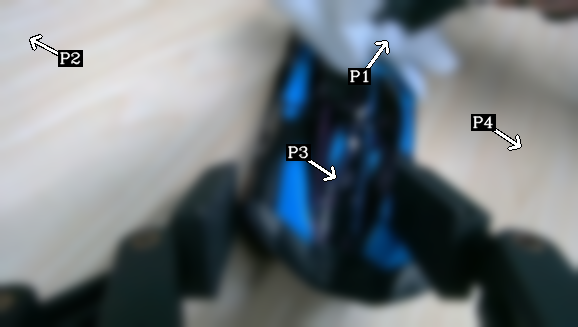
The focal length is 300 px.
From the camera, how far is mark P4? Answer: The camera is 0.197m from mark P4.
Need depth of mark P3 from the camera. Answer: Its depth is about 0.087m.
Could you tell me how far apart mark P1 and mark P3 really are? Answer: Approximately 0.064m.
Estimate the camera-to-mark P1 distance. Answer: I'd estimate 0.116m.
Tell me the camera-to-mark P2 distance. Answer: Approximately 0.116m.
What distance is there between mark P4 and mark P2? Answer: approx 0.272m
